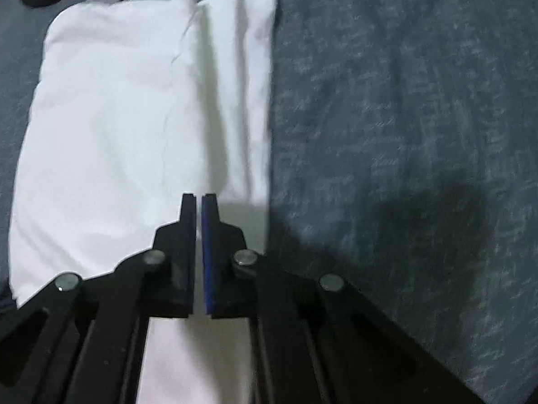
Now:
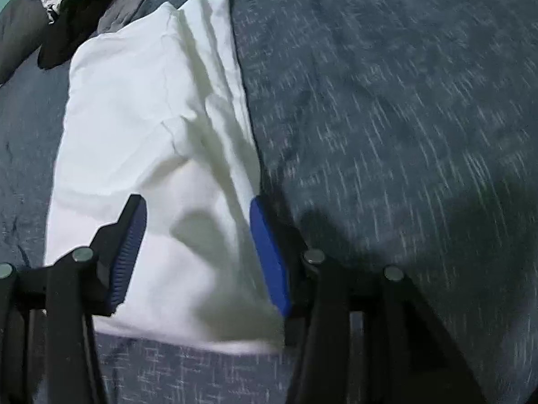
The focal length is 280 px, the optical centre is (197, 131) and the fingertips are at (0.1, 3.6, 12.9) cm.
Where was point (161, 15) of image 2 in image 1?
[176, 8]
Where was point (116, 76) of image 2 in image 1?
[102, 73]
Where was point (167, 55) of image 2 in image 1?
[176, 76]
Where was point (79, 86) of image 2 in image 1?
[53, 67]
